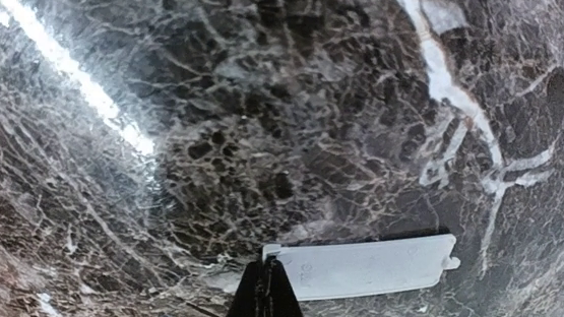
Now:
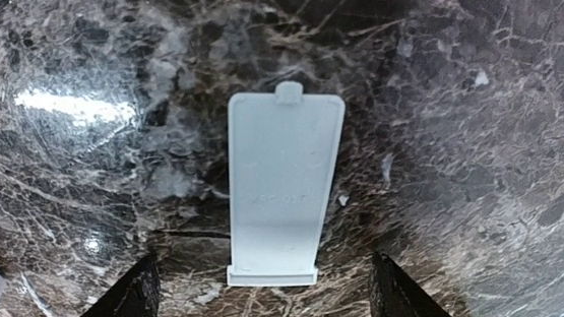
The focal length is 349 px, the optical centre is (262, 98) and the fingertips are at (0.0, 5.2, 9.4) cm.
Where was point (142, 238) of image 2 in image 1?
[161, 296]
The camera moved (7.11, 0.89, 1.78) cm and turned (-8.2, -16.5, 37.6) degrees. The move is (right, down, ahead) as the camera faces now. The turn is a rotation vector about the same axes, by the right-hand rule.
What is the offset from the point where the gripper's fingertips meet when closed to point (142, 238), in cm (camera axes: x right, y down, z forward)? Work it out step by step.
Same point in image 1: (161, 296)
Lens distortion: too large to triangulate
Depth by eye ≈ 9.0 cm
Right of the camera ≈ -3.4 cm
Down from the camera ≈ 4.0 cm
From the fingertips = (right, down, depth) − fingertips = (-3.4, 4.0, 9.0) − (0.0, 5.2, 9.4) = (-3.4, -1.2, -0.4) cm
If I closed now, would that point be between the fingertips? maybe
